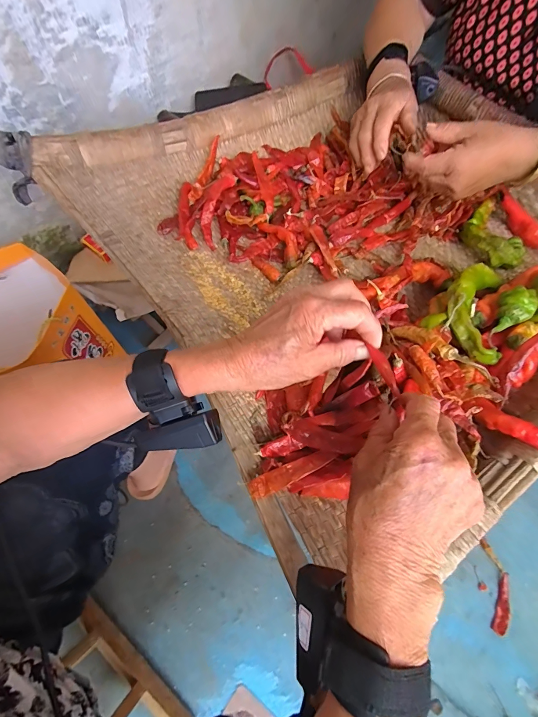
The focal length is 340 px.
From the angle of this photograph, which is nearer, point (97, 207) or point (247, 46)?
point (97, 207)

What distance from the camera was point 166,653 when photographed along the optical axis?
0.555 metres

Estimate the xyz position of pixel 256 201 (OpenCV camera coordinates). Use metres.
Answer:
(-0.019, -0.223, 0.508)

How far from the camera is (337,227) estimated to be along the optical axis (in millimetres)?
504

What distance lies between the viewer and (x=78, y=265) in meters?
0.765

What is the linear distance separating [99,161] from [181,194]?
0.362 feet

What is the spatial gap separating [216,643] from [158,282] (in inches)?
24.59

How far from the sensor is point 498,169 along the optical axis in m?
0.397

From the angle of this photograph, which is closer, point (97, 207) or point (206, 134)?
point (97, 207)

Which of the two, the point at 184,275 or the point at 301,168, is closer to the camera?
the point at 184,275

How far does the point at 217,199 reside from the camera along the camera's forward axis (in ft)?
1.599

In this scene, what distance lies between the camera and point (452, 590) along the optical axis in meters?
0.635

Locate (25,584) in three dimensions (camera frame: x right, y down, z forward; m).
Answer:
(-0.227, 0.212, 0.296)

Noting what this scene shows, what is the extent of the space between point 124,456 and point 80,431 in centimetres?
13.9

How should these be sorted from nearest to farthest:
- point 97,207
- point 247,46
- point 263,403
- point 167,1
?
point 263,403, point 97,207, point 167,1, point 247,46

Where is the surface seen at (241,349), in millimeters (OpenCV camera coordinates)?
(-21, -5, 256)

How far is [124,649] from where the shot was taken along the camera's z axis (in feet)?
1.805

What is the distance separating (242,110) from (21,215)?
48.1 cm

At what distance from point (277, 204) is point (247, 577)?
66.3 cm

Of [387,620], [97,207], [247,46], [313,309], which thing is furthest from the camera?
[247,46]

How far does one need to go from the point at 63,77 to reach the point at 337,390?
0.711 metres

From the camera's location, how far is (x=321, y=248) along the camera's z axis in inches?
18.21

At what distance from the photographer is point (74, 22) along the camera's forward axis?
22.59 inches
